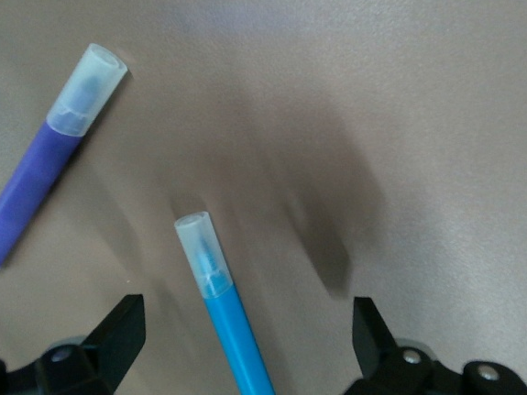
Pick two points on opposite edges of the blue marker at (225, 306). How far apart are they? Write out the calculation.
Real size ≈ 1.5 cm
Edges: (209, 313), (240, 301)
Size in the image = √((240 - 209)² + (313 - 301)²) = 33 px
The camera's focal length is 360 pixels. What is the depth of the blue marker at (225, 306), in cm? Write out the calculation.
Depth = focal length × real size / size in the image = 360 × 1.5 / 33 = 16.4 cm
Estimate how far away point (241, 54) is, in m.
0.137
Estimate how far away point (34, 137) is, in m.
0.156
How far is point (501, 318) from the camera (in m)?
0.155
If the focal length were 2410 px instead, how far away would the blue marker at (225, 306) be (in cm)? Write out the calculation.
Depth = focal length × real size / size in the image = 2410 × 1.5 / 33 = 109.5 cm
